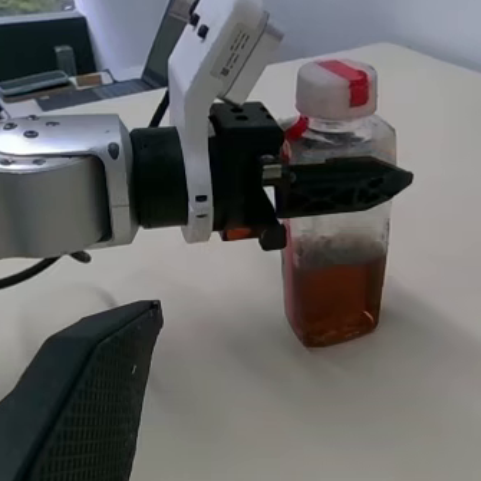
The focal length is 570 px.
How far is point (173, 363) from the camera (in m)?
0.327
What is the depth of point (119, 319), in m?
0.088
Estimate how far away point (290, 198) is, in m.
0.268
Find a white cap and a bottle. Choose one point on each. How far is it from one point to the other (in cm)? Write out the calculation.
White cap: pixel (336, 88), depth ~ 25.9 cm
Bottle: pixel (333, 256), depth ~ 29.9 cm
Gap across the image ~ 7.6 cm
Depth gap = 29.9 - 25.9 = 4.0 cm
Distance = sqrt(gap across the image**2 + depth gap**2) = sqrt(7.6**2 + 4.0**2) = 8.6 cm
